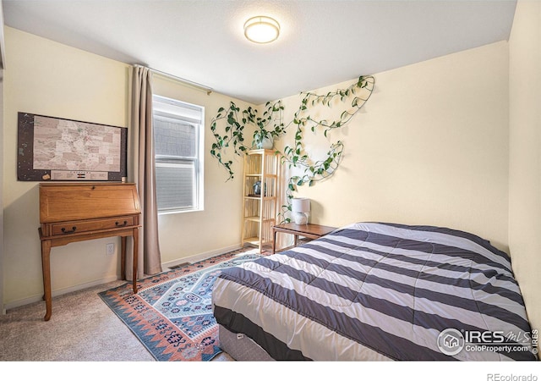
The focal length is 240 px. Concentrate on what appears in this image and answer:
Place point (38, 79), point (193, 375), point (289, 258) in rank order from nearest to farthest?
point (193, 375) < point (289, 258) < point (38, 79)

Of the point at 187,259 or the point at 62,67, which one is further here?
the point at 187,259

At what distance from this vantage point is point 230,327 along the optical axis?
4.62 ft

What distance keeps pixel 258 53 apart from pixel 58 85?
1.90m

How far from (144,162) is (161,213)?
0.68 metres

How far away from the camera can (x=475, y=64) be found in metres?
2.24

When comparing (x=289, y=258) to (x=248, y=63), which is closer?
(x=289, y=258)

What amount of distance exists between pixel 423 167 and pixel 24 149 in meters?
3.76

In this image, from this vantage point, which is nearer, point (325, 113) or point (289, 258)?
point (289, 258)

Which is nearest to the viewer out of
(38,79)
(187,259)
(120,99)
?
(38,79)

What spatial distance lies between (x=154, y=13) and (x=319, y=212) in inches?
108

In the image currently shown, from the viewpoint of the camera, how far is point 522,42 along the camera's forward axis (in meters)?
1.47

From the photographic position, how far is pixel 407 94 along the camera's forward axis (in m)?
2.62

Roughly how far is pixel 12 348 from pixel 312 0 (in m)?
3.06

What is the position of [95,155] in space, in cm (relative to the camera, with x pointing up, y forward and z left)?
(36, 248, 179)

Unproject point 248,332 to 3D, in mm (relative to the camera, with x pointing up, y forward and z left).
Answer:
(-758, 1299, 115)

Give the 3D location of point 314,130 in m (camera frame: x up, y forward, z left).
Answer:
(0.84, 3.41, -0.62)

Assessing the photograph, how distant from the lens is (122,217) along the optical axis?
2.29 metres

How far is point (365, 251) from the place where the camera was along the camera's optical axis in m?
2.03

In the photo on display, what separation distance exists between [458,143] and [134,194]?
3.23 meters

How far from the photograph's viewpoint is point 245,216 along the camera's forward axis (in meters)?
4.07

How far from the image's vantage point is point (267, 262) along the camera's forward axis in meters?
1.75

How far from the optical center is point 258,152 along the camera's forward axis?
3719 millimetres
